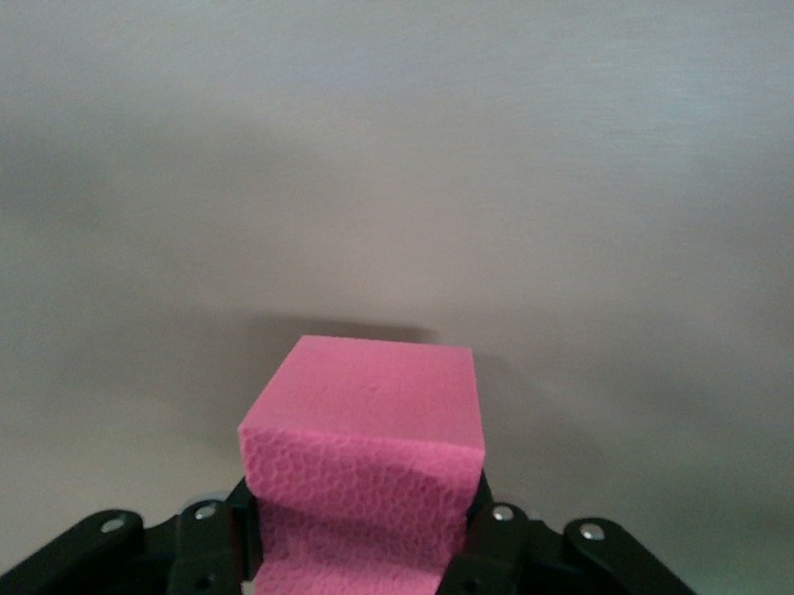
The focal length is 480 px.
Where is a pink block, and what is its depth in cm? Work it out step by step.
Position in the image: (362, 445)
Edges: (245, 465), (481, 465)
Size in the image = 481 - 245 = 236 px
Physical size ≈ 5.9 cm
Distance from the camera = focal length * physical size / size in the image = 480 * 5.9 / 236 = 12.0 cm
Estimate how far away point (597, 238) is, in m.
0.174
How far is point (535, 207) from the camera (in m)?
0.171
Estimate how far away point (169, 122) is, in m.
0.169
